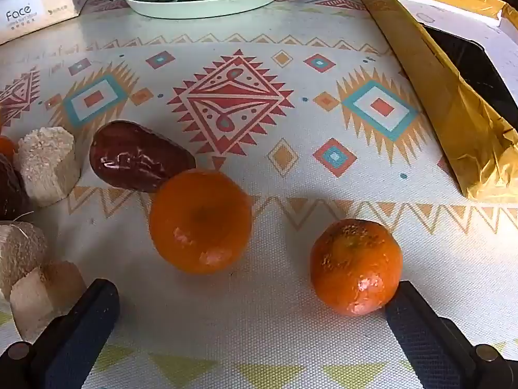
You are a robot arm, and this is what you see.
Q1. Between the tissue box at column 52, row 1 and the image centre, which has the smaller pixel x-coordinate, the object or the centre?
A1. the object

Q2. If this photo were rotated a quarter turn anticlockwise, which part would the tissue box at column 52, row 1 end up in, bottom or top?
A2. bottom

